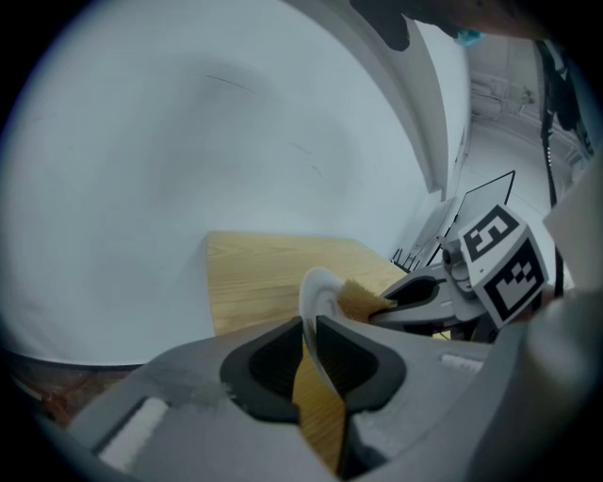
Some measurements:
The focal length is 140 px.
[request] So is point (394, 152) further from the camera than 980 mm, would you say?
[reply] No.
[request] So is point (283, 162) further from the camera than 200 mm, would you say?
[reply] Yes.
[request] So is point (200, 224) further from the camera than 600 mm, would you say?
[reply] No.
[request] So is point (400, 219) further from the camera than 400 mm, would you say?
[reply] Yes.
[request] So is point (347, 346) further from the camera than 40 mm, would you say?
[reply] Yes.
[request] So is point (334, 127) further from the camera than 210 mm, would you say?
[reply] Yes.
